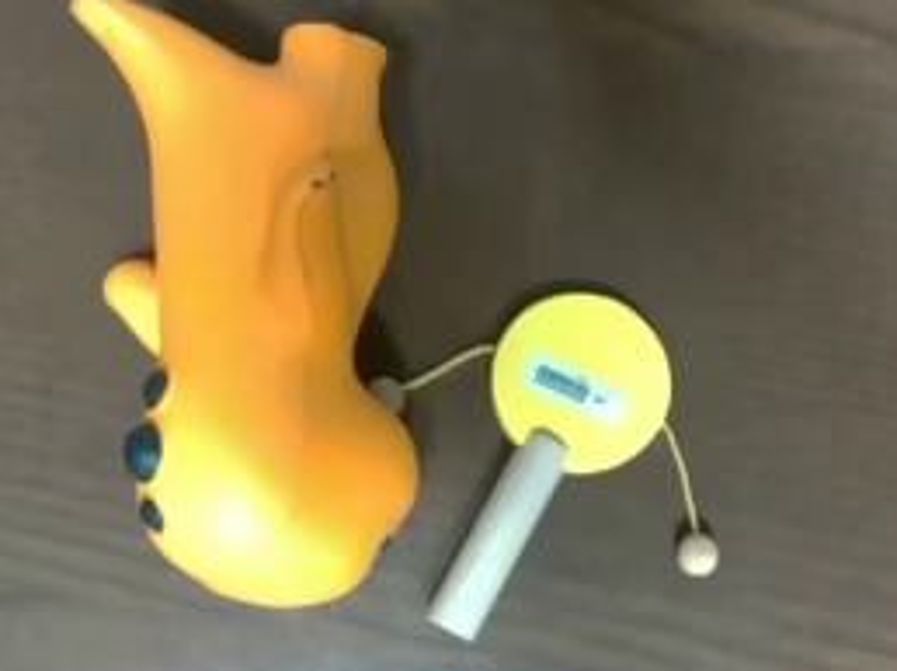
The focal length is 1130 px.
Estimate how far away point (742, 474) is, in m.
0.324
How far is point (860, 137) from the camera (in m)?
0.332
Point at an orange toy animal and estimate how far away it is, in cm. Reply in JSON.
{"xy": [269, 453], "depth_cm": 25.2}
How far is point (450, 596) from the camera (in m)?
0.302
